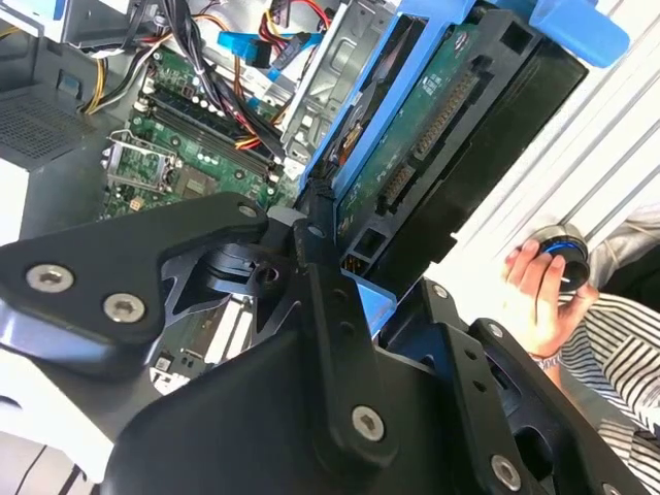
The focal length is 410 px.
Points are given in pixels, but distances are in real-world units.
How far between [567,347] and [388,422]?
2.767 ft

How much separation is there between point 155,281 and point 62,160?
1.145ft

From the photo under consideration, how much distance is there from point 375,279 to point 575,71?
0.07 m

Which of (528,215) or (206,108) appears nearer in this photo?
(206,108)

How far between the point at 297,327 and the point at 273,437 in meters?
0.03

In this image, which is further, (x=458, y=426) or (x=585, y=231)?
(x=585, y=231)

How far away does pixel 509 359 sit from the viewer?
0.11 meters

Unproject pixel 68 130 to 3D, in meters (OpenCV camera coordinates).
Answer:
(-0.242, -0.107, 0.377)

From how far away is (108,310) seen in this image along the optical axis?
63 millimetres

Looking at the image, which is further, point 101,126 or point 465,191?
point 101,126

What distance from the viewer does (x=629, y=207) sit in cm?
46.3

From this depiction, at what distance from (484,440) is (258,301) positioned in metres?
0.06

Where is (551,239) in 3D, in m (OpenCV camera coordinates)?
(0.256, -0.007, 0.467)

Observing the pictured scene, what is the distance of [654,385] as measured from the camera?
648mm

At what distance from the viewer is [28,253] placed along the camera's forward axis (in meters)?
0.07

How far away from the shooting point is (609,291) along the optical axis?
720mm

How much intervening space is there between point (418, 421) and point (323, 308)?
0.03 m

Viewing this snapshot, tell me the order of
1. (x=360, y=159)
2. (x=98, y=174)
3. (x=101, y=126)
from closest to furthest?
1. (x=360, y=159)
2. (x=101, y=126)
3. (x=98, y=174)

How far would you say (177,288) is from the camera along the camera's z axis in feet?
0.31

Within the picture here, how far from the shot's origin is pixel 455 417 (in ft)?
0.25

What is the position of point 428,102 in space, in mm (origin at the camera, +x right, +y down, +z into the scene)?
(27, -38, 109)

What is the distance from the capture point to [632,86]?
39.9 cm

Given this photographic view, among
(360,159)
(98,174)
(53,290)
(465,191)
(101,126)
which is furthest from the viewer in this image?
(98,174)
